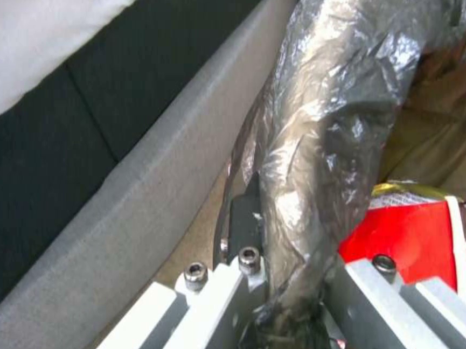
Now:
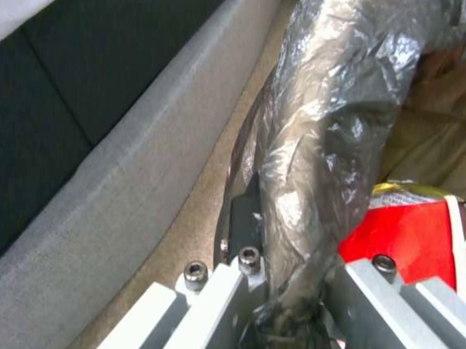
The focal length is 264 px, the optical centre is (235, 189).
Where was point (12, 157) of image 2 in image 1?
[50, 172]
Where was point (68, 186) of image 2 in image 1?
[95, 198]
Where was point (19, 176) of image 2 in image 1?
[55, 189]
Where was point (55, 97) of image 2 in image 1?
[88, 119]
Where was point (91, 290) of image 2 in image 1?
[111, 293]
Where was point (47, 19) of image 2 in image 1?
[85, 52]
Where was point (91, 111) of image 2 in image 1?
[117, 130]
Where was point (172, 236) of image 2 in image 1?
[185, 245]
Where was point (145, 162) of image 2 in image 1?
[164, 177]
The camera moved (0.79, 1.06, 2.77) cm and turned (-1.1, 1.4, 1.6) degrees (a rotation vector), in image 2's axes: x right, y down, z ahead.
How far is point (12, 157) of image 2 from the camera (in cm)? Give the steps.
Match in image 1: (50, 172)
Lens distortion: small, but non-square pixels can throw off triangulation
Estimated depth: about 26.3 cm
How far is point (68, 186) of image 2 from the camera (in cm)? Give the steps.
Match in image 1: (95, 198)
Lens distortion: small
Without the rotation = (95, 198) rotated by (1.1, -1.4, -1.6) degrees = (87, 197)
Shift in x = 87 - 68 = 19 px
Pixels from centre = 87 - 235 = -148 px
Depth = (focal length * move right - pixels from centre * move ahead) / shift = (264 * 0.79 - (-148) * 2.77) / 19 = (208.56 - (-409.96)) / 19 = 618.52 / 19 = 32.6 cm
